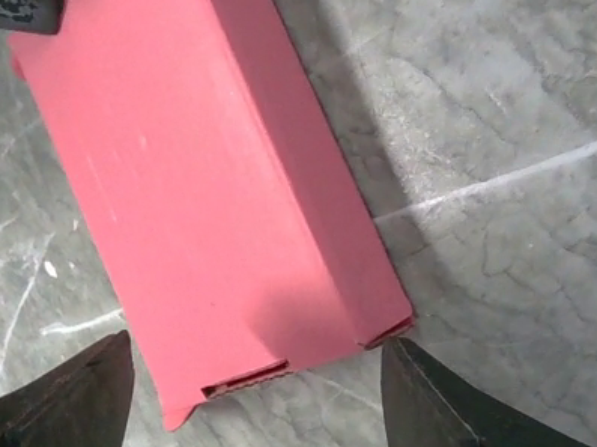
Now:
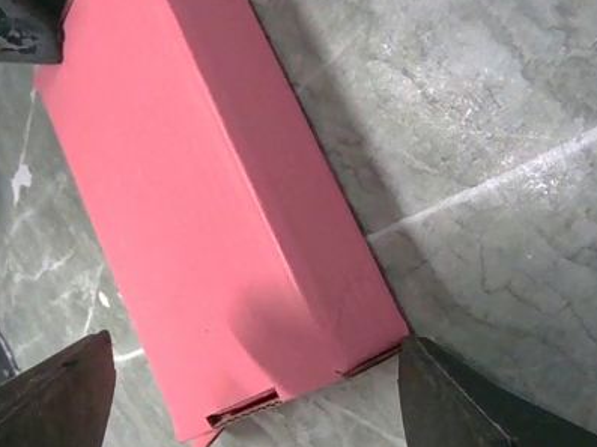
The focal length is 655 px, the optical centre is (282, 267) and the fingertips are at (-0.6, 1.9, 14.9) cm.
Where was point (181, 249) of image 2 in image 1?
[183, 221]
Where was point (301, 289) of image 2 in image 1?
[330, 273]
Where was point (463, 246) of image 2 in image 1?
[468, 233]
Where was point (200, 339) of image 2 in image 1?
[203, 313]
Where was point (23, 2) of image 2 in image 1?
out of view
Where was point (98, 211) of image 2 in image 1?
[84, 183]
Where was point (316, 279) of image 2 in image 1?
[341, 263]
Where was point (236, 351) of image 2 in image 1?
[244, 326]
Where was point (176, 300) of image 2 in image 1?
[171, 271]
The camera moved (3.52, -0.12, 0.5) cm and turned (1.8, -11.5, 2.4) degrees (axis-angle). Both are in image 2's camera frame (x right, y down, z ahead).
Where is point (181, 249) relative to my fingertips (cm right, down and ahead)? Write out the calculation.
Match in image 1: (183, 221)
Lens distortion: small
Corrected for the turn = (183, 221) rotated by (-1.8, 11.5, -2.4) degrees = (314, 243)
Disparity in x = 314 - 181 = 133 px
Pixels from centre = 314 - 282 = 32 px
Depth = (focal length * move right - pixels from centre * move ahead) / disparity = (655 * 3.52 - 32 * 0.5) / 133 = (2305.6 - 16) / 133 = 2289.6 / 133 = 17.2 cm
Right of the camera = (x - centre x) * depth / focal length = (181 - 282) * 17.2 / 655 = -2.7 cm
Down from the camera = (y - centre y) * depth / focal length = (249 - 267) * 17.2 / 655 = -0.5 cm
From the fingertips = (right, down, depth) - fingertips = (-2.7, -0.5, 17.2) - (-0.6, 1.9, 14.9) = (-2.1, -2.4, 2.3) cm
Would the fingertips close on that exact spot? no
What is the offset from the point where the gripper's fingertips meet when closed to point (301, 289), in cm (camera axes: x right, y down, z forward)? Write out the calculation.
Match in image 1: (330, 273)
Lens distortion: small
Corrected for the turn = (330, 273) rotated by (-1.8, 11.5, -2.4) degrees = (467, 289)
Disparity in x = 467 - 301 = 166 px
Pixels from centre = 467 - 282 = 185 px
Depth = (focal length * move right - pixels from centre * move ahead) / disparity = (655 * 3.52 - 185 * 0.5) / 166 = (2305.6 - 92.5) / 166 = 2213.1 / 166 = 13.3 cm
Right of the camera = (x - centre x) * depth / focal length = (301 - 282) * 13.3 / 655 = 0.4 cm
Down from the camera = (y - centre y) * depth / focal length = (289 - 267) * 13.3 / 655 = 0.4 cm
From the fingertips = (right, down, depth) - fingertips = (0.4, 0.4, 13.3) - (-0.6, 1.9, 14.9) = (1.0, -1.5, -1.6) cm
Would the fingertips close on that exact spot? no
